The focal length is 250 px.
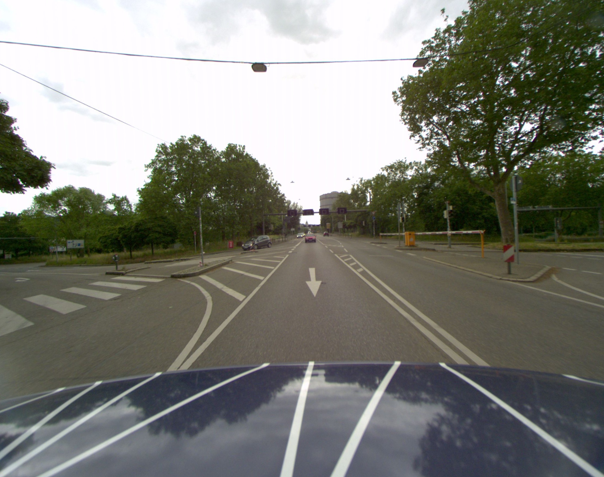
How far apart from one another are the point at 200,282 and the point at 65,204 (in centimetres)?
5432

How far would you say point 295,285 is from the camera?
8.15 m

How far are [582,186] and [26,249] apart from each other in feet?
398

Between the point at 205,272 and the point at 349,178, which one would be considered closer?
the point at 205,272

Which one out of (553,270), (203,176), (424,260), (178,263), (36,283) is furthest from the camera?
(203,176)

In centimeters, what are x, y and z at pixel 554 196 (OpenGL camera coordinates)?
(4038, 665, -3885)

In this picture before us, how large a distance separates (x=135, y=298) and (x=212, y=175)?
3164cm

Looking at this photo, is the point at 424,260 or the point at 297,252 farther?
the point at 297,252

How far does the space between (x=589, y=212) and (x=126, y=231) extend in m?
70.1

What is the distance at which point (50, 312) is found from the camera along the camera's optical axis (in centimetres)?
694

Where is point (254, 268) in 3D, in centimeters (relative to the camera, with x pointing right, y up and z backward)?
(-228, -147, -1260)

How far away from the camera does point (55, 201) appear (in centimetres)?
4774

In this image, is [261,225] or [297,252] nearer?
[297,252]

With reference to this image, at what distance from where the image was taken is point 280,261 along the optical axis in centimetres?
1489

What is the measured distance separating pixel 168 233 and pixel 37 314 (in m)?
26.0

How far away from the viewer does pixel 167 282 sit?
401 inches

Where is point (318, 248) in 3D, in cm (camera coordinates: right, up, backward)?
(169, -93, -2429)

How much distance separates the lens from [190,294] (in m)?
7.80

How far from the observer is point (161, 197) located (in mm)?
33716

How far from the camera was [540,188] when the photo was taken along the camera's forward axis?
42.1 metres

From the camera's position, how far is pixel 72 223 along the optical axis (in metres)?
54.3

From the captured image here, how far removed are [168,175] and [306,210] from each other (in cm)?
2343

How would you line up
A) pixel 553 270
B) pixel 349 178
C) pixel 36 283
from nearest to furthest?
pixel 553 270 → pixel 36 283 → pixel 349 178
